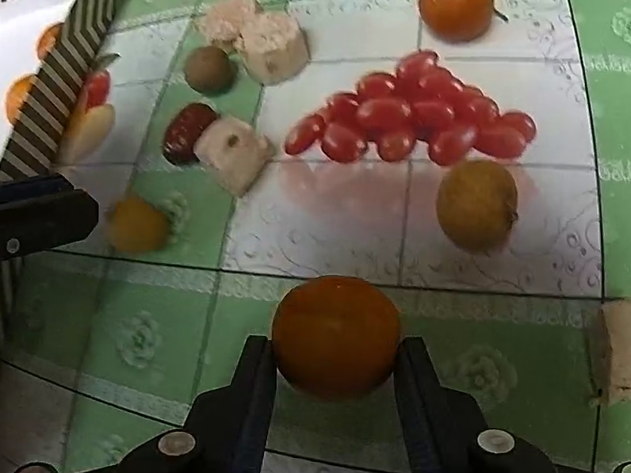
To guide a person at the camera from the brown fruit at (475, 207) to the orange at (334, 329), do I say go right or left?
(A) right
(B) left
(B) left
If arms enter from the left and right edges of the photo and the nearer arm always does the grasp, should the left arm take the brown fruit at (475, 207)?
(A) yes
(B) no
(B) no
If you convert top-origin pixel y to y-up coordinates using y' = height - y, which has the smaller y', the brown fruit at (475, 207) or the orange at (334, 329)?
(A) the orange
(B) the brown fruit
(A) the orange
